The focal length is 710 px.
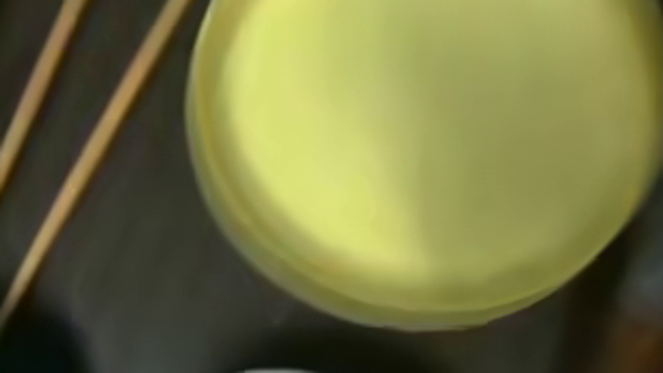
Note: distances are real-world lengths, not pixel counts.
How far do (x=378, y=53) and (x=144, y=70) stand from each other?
100mm

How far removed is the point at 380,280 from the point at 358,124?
0.07m

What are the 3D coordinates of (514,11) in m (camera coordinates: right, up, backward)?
(0.078, 0.073, -0.301)

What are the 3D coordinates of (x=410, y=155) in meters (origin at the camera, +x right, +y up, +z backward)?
(0.033, 0.013, -0.290)

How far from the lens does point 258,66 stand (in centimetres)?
30.0

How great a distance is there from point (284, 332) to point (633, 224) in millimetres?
145

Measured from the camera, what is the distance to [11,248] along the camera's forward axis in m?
0.29

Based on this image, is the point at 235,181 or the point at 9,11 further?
the point at 9,11

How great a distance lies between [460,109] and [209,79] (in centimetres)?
10.4

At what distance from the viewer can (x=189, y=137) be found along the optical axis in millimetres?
295

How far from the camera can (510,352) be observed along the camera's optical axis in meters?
0.27

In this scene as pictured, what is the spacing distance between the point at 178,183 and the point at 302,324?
78 millimetres

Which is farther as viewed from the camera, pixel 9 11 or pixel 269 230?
pixel 9 11

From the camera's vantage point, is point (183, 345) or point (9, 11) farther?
point (9, 11)

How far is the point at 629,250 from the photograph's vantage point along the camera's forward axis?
27.5cm

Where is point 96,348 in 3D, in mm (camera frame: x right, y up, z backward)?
(-94, -65, -280)

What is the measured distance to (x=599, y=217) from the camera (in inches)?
10.69

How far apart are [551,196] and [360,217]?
77mm

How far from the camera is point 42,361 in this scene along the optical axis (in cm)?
28.0

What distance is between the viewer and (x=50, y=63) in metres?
0.31

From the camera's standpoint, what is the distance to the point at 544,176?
0.28 m
